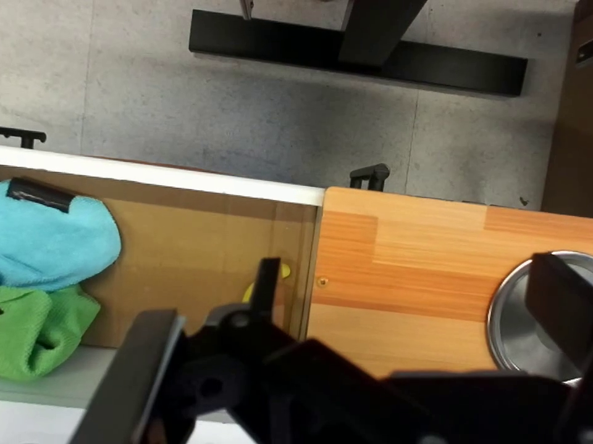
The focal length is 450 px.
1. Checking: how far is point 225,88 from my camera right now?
85.8 cm.
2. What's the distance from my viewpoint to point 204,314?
39.9 cm.
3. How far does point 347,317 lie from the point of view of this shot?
29.3 cm.
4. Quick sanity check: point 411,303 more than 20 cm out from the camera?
Yes.
